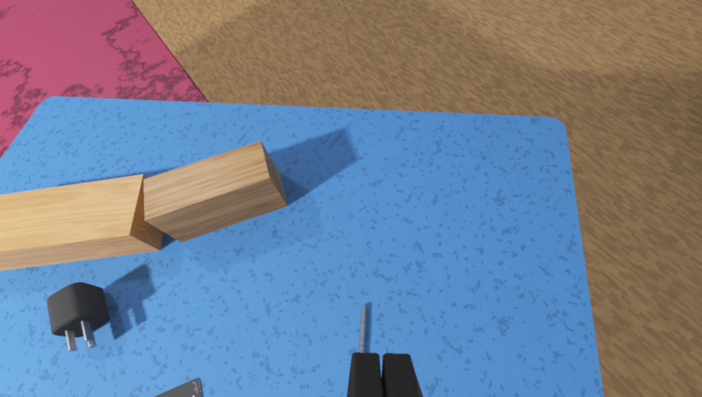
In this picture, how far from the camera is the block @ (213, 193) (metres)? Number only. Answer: 0.271
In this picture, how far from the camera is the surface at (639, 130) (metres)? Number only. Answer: 1.131
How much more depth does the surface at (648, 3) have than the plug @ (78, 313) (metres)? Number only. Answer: 1.126
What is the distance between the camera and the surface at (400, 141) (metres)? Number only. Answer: 0.333
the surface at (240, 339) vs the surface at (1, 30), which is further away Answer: surface at (1, 30)
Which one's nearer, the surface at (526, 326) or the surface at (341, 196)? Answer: surface at (526, 326)
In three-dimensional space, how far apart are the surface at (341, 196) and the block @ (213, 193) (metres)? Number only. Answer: 0.109
